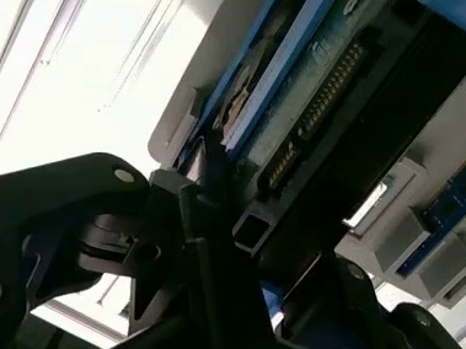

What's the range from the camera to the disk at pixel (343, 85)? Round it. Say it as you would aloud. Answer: eleven centimetres
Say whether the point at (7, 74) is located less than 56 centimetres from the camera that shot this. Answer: yes
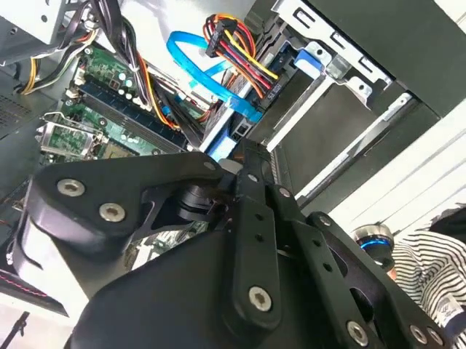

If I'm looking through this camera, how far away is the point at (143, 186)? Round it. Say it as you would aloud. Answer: eight centimetres
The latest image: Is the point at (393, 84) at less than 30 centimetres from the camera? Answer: yes
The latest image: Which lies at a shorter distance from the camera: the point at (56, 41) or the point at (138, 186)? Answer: the point at (138, 186)
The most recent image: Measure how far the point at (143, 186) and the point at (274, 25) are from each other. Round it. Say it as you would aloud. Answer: twenty centimetres
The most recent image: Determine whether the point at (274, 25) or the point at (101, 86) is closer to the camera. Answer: the point at (274, 25)
